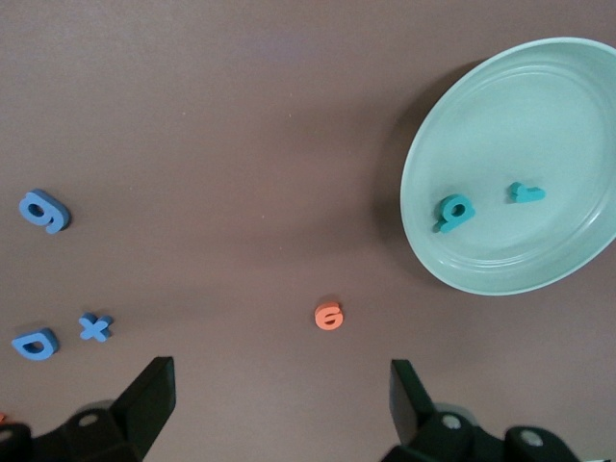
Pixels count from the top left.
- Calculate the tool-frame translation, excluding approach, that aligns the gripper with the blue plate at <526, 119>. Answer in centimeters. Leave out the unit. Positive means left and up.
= [-17.8, 13.1]
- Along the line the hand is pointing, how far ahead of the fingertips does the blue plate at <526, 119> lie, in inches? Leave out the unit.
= 5.2
